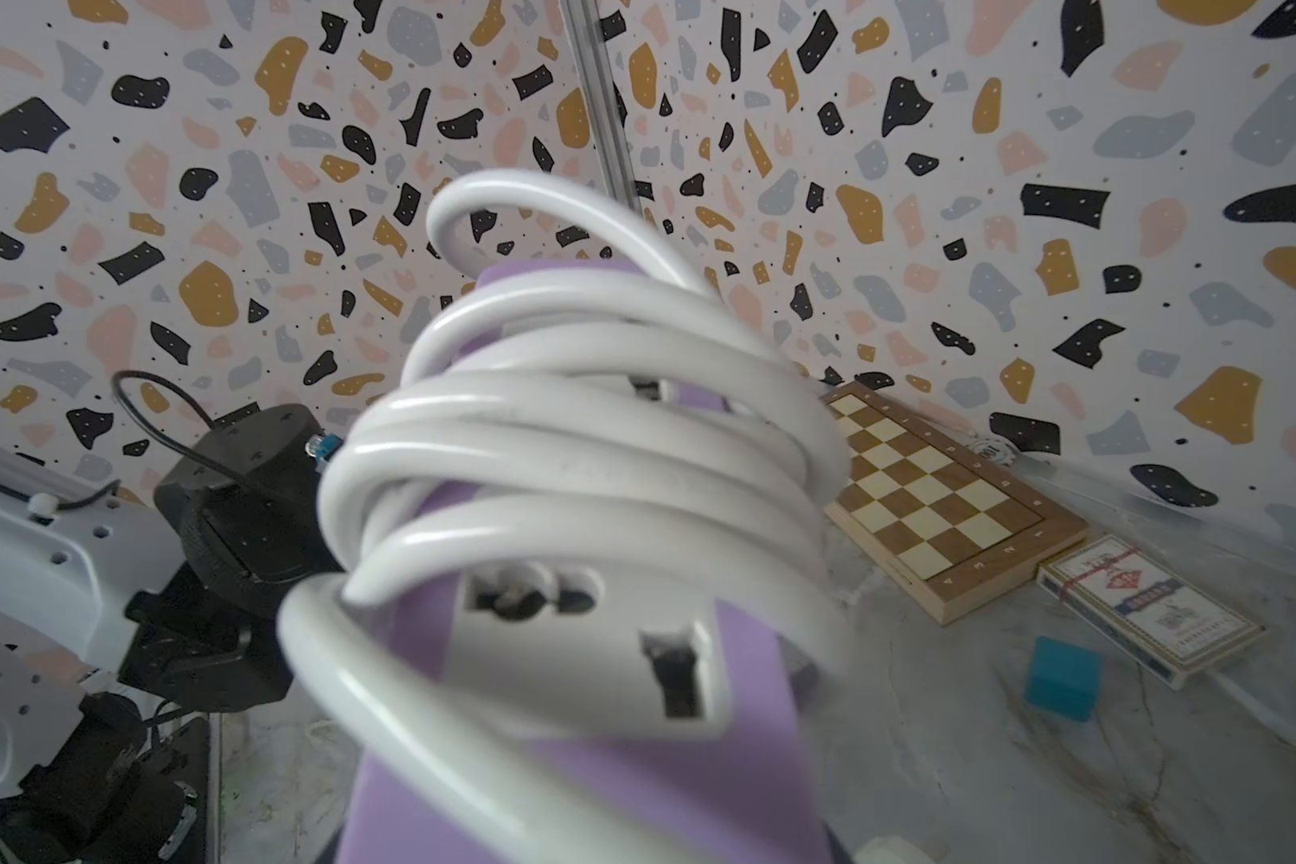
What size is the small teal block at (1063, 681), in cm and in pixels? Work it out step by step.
Real span ~ 4.0 cm
Endpoints: (1055, 712), (1074, 645)
Span in pixels = sqrt((1074 - 1055)**2 + (712 - 645)**2) = 70 px
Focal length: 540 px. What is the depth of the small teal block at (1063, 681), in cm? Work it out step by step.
Distance = focal length * real span / span in pixels = 540 * 4.0 / 70 = 30.9 cm
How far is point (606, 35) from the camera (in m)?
0.681
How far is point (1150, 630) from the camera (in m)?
0.332
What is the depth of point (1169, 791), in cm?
29.0
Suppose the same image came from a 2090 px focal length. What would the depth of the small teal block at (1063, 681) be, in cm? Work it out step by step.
Distance = focal length * real span / span in pixels = 2090 * 4.0 / 70 = 119.4 cm
